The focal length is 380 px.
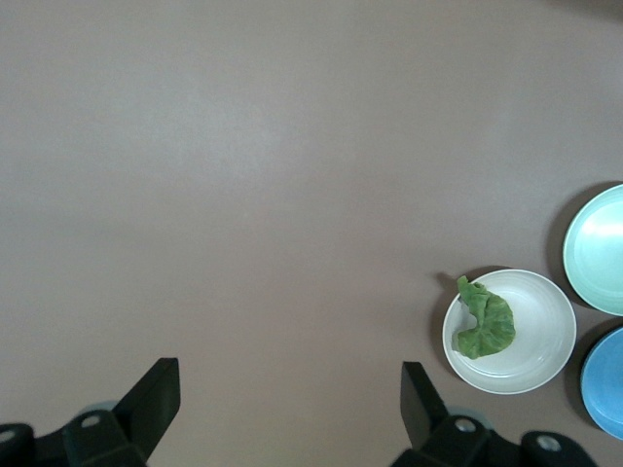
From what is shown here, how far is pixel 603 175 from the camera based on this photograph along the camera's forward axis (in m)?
0.55

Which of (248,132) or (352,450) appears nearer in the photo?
(248,132)

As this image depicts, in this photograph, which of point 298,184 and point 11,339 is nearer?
point 298,184

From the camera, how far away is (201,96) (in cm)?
57.2

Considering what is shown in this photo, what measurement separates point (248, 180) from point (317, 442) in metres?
0.45

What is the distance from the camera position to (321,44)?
0.55m

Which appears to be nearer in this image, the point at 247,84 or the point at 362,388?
the point at 247,84

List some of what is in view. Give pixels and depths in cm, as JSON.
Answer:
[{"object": "lettuce", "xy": [484, 321], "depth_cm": 56.8}]

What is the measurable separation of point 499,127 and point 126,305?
647mm

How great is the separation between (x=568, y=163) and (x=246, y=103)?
488mm

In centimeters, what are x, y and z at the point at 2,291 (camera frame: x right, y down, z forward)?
(-52.3, 9.0, 62.7)

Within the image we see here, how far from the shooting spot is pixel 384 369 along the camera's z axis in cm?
60.6

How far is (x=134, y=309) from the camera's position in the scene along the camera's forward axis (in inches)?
24.33

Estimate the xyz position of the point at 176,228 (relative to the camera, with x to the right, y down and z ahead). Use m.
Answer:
(-0.219, -0.015, 0.598)

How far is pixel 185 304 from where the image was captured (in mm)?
612

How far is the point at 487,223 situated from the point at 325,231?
0.804 feet

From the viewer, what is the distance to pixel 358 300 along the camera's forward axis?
59.5cm

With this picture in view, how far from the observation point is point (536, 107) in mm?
546
